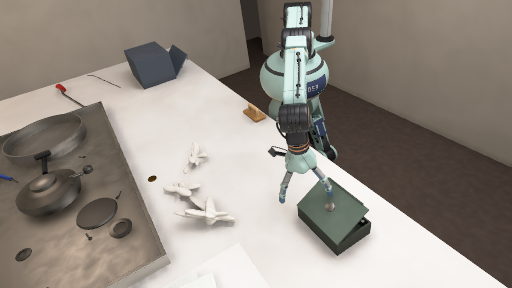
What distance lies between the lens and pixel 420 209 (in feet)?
6.066

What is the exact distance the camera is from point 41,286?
909 millimetres

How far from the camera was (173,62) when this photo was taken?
2134mm

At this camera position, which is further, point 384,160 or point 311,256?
point 384,160

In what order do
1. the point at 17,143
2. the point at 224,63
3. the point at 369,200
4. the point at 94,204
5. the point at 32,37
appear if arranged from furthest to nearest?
the point at 224,63, the point at 32,37, the point at 17,143, the point at 94,204, the point at 369,200

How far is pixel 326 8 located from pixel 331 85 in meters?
1.864

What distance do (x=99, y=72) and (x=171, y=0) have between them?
1199 millimetres

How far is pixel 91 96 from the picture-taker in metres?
1.998

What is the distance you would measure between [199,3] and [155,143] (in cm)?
229.5

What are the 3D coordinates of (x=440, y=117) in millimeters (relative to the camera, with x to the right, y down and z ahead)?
(1373, -197, 2305)

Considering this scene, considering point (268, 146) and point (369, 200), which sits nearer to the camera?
point (369, 200)

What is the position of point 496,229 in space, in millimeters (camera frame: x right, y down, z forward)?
(1304, 464, 1679)

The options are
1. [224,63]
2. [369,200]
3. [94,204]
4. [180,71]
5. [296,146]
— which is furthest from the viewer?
[224,63]

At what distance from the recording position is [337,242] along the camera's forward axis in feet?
2.753

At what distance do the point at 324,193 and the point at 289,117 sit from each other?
11.76 inches

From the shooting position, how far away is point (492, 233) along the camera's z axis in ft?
5.458

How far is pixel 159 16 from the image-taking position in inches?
121.35

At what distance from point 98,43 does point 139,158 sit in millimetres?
2076

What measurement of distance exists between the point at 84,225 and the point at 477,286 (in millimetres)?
1173

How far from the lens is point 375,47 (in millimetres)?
2555

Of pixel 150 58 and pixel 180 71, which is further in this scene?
pixel 180 71

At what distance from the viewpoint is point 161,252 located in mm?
908

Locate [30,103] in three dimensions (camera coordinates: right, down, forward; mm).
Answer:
(-1487, -267, 2042)
